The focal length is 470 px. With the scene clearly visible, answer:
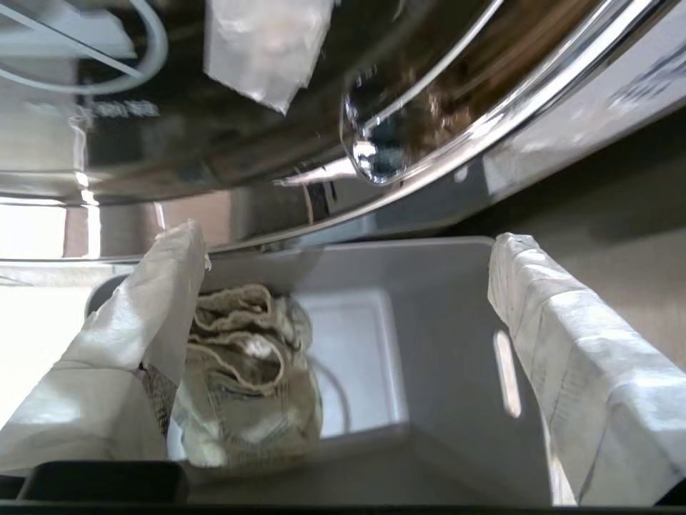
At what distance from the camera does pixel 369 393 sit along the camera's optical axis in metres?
0.653

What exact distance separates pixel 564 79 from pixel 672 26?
0.94 inches

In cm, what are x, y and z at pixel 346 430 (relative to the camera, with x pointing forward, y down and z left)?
(63.7, 23.8, -0.5)

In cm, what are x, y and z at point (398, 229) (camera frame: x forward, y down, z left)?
(39.0, -2.3, -4.5)

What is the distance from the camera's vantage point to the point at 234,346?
469 millimetres

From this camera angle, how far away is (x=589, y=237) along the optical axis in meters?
0.391

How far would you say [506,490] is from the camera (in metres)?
0.448

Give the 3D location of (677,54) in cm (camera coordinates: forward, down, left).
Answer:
(12.7, -5.2, -8.6)

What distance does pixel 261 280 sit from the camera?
46.3 cm

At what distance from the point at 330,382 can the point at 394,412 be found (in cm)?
10.1

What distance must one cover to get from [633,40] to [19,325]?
666 millimetres

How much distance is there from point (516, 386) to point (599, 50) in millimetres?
371

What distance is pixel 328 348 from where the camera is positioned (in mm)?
647

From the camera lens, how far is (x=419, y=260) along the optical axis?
460 mm

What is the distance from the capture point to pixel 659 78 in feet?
0.452

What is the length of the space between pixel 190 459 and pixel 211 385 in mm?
108

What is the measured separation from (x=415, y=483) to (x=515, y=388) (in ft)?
0.538

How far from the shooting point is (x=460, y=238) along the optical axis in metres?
0.407
